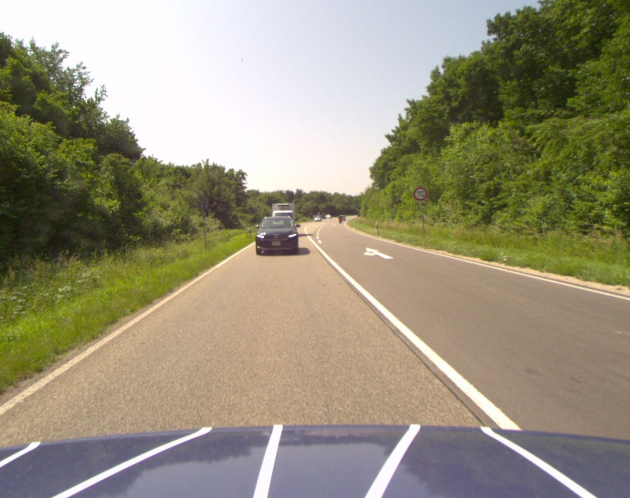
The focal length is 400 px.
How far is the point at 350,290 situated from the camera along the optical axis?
30.3 feet

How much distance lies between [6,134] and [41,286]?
7.84 meters

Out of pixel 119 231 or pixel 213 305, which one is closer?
pixel 213 305

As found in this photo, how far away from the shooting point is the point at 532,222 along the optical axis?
17840mm

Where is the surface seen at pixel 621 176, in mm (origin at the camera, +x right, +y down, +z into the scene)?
(10445, -2563, 14904)

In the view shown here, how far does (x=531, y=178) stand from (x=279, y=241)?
1256 cm

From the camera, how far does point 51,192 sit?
43.5 ft

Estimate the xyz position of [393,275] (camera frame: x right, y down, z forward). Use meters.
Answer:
(2.08, 0.69, 11.49)

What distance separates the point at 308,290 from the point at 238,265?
578 centimetres

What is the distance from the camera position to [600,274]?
9.47 m

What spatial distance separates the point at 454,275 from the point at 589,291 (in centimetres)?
304

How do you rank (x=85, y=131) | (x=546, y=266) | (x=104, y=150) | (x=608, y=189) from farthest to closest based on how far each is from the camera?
(x=104, y=150) → (x=85, y=131) → (x=608, y=189) → (x=546, y=266)

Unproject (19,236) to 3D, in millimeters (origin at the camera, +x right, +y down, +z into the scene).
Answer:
(-8803, -381, 11243)

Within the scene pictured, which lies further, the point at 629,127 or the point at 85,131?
the point at 85,131

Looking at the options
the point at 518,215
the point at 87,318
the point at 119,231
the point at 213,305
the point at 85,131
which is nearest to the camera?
the point at 87,318

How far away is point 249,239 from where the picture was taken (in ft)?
98.3

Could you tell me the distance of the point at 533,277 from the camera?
417 inches

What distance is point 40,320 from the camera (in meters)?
6.80

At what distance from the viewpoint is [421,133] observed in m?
48.1

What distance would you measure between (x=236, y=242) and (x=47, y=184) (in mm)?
14188

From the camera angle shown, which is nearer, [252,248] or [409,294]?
[409,294]

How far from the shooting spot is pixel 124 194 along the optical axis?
1787cm

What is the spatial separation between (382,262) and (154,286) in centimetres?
790
